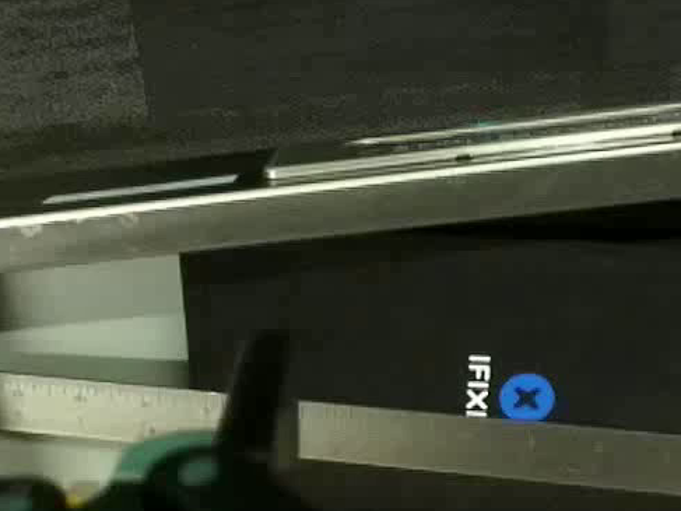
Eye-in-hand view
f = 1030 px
From the camera's viewpoint, is the steel ruler at <516, 455> closer in than point <319, 67>? Write 1 for yes and 0 for no.
1
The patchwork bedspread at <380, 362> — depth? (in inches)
no patchwork bedspread in this image
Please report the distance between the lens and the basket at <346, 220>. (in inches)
not visible
